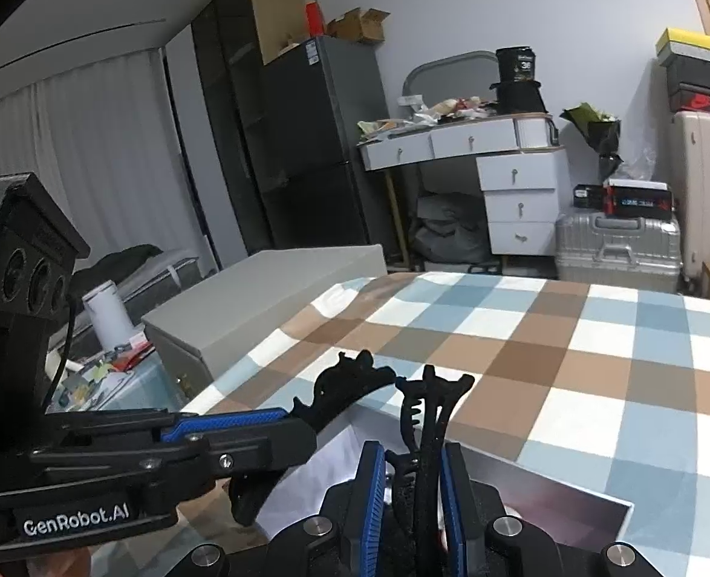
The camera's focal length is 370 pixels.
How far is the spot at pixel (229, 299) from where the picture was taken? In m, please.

0.597 meters.

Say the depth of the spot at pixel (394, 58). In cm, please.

196.9 centimeters.

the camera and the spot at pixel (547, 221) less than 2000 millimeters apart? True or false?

True.

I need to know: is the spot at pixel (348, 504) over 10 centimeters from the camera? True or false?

False.

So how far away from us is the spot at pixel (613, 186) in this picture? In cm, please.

99.9 centimeters.

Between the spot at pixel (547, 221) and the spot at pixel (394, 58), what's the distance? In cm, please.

139.1 centimeters.

